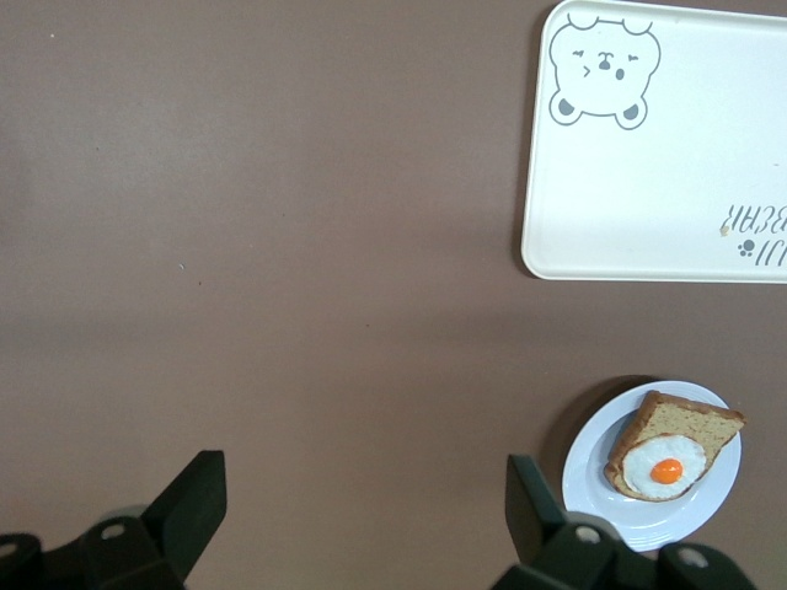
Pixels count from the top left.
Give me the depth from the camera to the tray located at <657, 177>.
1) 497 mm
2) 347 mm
1
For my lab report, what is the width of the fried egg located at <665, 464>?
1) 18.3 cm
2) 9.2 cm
2
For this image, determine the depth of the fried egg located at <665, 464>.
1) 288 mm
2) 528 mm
2
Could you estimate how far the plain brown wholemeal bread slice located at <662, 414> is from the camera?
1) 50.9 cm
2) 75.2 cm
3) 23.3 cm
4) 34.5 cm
1
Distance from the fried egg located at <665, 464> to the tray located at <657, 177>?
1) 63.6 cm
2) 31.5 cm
2
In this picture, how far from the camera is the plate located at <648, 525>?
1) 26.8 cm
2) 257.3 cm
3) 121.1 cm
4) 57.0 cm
4
